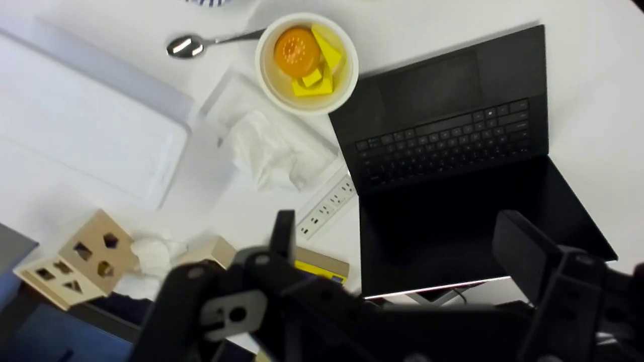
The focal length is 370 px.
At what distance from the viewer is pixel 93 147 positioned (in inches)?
23.17

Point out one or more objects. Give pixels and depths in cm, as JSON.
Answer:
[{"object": "tissue pack", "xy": [271, 151], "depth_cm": 68.2}, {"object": "laptop", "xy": [437, 120], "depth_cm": 61.7}, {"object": "power strip", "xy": [327, 206], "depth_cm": 75.3}]

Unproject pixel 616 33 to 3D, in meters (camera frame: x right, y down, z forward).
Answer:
(0.415, -0.212, 0.525)

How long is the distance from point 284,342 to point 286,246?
34 mm

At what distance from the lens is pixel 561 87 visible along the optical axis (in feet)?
1.890

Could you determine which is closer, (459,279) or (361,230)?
(459,279)

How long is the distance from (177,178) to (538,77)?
0.671 metres

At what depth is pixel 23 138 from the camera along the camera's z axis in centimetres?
59.3

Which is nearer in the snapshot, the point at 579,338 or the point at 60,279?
the point at 579,338

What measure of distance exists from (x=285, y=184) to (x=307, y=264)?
222mm

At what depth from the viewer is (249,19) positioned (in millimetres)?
564

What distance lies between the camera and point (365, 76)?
596 mm

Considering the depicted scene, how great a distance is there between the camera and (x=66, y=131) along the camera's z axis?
57.8cm

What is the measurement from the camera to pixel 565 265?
0.370 ft

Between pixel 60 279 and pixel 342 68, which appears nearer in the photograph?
pixel 342 68

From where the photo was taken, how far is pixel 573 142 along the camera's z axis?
0.625 metres

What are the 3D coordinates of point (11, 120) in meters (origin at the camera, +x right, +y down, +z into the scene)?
(-0.487, -0.096, 0.576)

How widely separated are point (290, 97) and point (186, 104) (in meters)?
0.195
